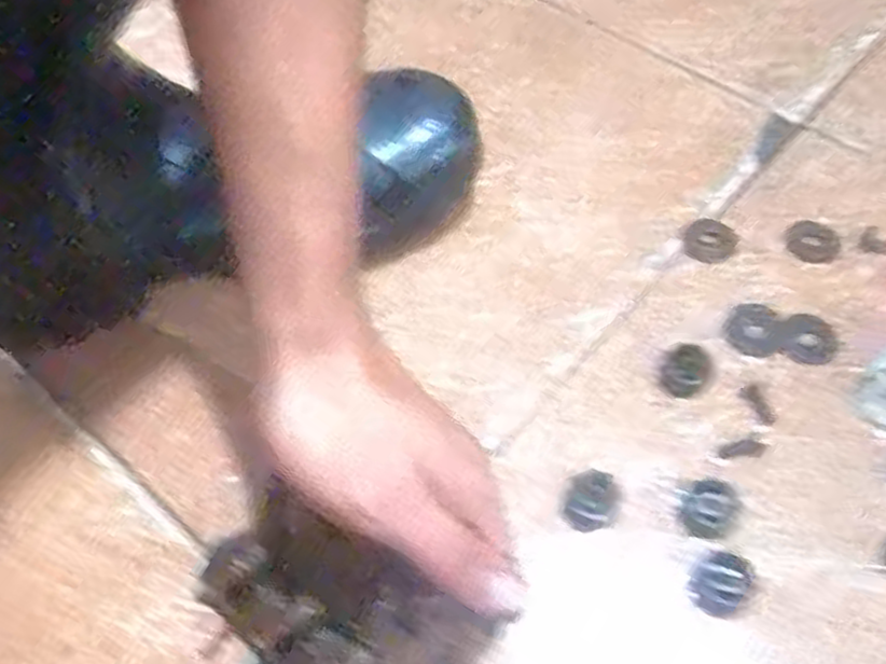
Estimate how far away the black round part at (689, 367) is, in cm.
39.4
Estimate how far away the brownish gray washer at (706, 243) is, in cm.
44.1
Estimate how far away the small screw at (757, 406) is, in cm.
38.5
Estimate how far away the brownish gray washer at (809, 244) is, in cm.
43.6
